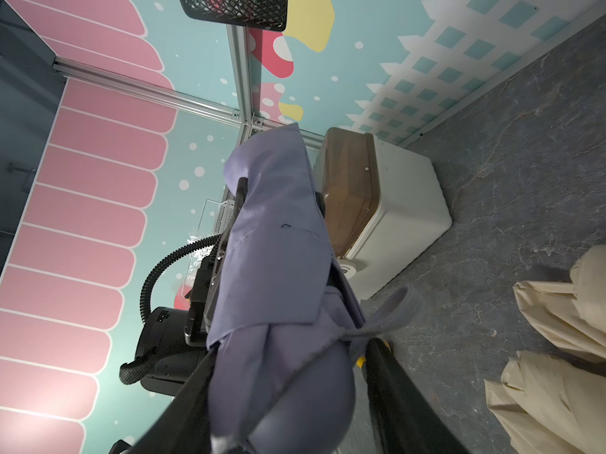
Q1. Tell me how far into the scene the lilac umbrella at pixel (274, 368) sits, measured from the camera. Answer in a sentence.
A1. The lilac umbrella at pixel (274, 368) is at a depth of 0.077 m.

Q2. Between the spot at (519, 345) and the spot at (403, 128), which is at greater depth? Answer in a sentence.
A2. Of the spot at (519, 345) and the spot at (403, 128), the more distant from the viewpoint is the spot at (403, 128).

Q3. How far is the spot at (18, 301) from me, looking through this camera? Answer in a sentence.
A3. The spot at (18, 301) appears at a camera distance of 0.636 m.

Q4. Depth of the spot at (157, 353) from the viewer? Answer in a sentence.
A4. The z-distance from the camera to the spot at (157, 353) is 0.213 m.

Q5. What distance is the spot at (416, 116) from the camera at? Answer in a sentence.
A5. The picture puts the spot at (416, 116) at a depth of 0.589 m.

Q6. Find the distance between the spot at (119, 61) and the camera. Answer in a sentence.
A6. Seen from the camera, the spot at (119, 61) lies at a depth of 0.630 m.

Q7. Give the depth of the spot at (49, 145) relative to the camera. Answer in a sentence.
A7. The spot at (49, 145) sits 0.669 m from the camera.

